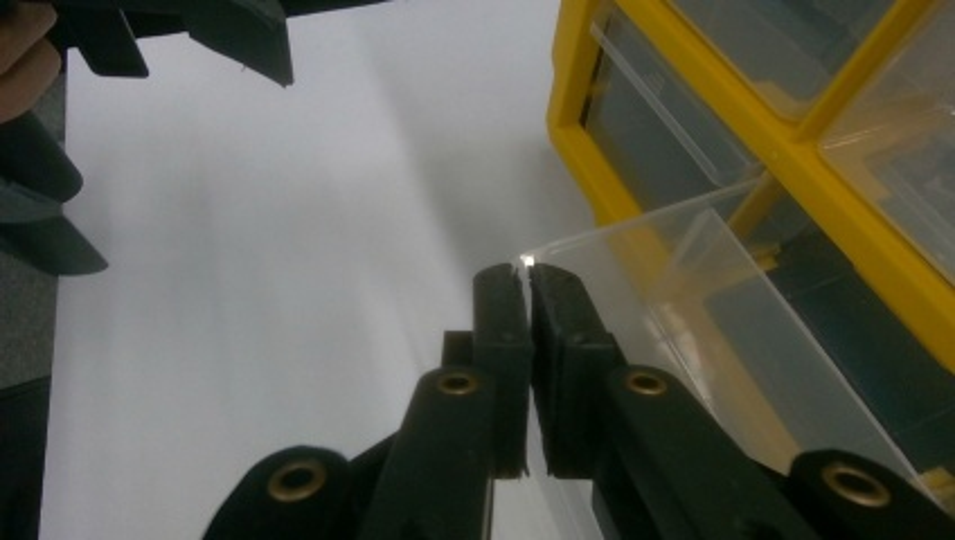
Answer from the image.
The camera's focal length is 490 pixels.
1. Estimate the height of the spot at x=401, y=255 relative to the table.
0.000 meters
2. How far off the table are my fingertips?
0.136 meters
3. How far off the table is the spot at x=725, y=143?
0.106 meters
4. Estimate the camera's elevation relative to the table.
0.236 meters
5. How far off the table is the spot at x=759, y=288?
0.097 meters
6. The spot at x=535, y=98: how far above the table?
0.000 meters
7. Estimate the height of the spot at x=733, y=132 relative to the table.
0.109 meters
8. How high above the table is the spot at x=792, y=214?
0.094 meters
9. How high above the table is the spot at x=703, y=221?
0.095 meters
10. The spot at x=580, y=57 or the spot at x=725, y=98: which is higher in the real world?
The spot at x=725, y=98
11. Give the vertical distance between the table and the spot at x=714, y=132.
0.105 meters
